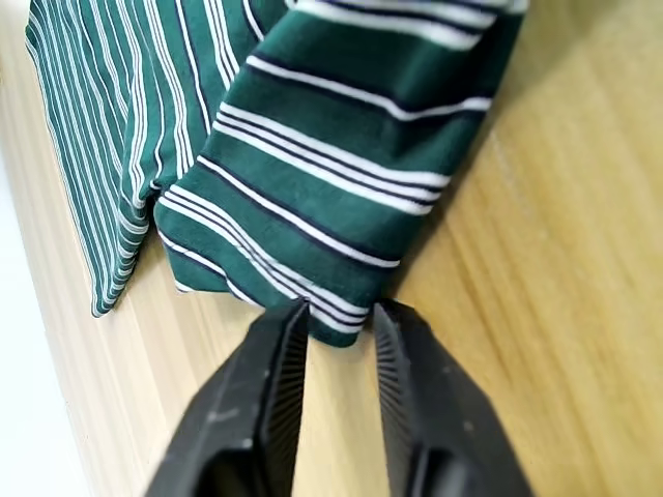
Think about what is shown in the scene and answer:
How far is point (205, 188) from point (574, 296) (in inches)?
4.79

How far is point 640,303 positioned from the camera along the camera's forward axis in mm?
68

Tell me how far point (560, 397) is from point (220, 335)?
0.156m

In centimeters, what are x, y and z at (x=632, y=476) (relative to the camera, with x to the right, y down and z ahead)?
(7.0, 4.9, 7.2)

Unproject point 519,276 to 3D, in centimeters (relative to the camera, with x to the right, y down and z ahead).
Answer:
(4.7, 0.2, 8.1)

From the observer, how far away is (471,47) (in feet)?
0.230

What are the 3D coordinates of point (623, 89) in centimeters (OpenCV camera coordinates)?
(6.0, -3.7, 6.4)

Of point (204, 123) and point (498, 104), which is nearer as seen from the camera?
point (498, 104)

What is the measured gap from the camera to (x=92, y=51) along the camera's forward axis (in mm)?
210

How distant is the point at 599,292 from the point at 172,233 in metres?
0.152

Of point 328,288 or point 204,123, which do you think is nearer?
point 328,288

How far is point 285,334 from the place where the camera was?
73 millimetres

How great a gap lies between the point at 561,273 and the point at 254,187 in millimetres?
94

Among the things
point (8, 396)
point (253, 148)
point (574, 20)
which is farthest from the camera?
point (8, 396)

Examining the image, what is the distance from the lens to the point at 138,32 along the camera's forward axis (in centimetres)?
16.0

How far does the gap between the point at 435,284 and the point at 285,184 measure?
0.190 ft

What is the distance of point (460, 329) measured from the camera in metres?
0.092

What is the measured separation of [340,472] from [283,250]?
0.099 meters

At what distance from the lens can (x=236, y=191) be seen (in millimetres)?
112

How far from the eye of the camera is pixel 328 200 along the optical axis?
0.098 meters

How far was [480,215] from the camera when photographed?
0.083 meters

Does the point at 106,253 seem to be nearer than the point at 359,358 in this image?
No

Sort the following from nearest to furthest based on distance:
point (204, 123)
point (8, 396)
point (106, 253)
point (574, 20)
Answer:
point (574, 20) → point (204, 123) → point (106, 253) → point (8, 396)
